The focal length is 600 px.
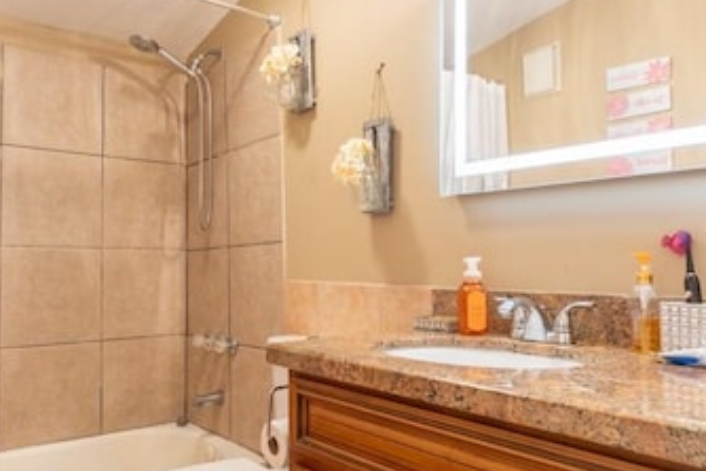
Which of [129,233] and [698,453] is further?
[129,233]

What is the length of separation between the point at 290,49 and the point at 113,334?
141 centimetres

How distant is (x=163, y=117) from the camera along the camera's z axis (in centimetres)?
263

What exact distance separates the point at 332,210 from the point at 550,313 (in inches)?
30.5

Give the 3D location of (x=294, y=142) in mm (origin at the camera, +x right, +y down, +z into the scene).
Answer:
(-206, -312, 2011)

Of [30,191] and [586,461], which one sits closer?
[586,461]

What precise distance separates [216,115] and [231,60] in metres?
0.24

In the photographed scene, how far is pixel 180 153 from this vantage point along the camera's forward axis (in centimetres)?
266

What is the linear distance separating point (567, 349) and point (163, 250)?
1897 mm

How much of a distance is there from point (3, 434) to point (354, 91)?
1804mm

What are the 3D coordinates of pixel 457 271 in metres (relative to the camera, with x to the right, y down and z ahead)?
(0.25, 0.09, 1.51)

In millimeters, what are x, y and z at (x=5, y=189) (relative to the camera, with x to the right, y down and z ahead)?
(-1349, -180, 2183)

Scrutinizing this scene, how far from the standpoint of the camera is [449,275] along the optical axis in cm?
152

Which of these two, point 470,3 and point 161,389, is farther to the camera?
point 161,389

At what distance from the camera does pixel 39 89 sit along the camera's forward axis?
228 cm

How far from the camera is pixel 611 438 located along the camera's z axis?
2.08 ft

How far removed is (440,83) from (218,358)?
1439 millimetres

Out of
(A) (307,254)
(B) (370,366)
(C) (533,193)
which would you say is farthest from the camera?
(A) (307,254)

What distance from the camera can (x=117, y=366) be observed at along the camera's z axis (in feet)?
7.95

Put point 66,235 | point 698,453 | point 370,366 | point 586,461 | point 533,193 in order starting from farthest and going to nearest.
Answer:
point 66,235
point 533,193
point 370,366
point 586,461
point 698,453

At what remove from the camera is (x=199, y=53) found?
250 cm

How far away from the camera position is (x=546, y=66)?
1.38 metres

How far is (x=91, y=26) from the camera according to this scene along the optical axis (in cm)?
235
